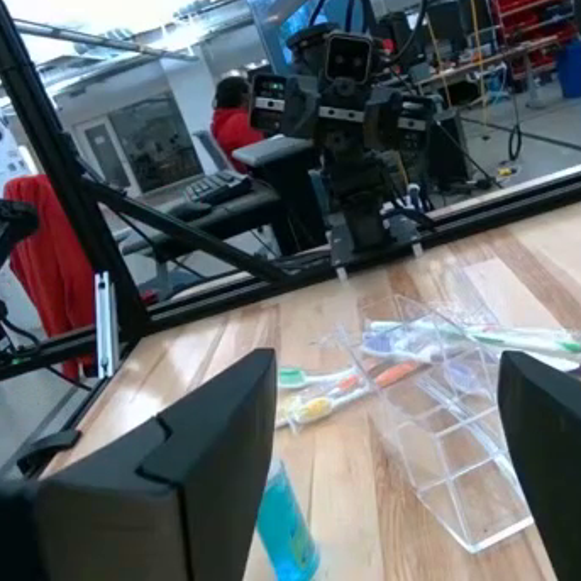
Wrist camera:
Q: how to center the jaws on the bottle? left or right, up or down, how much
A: 4.0 cm left, 16.5 cm down
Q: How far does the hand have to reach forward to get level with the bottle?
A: 13.0 cm
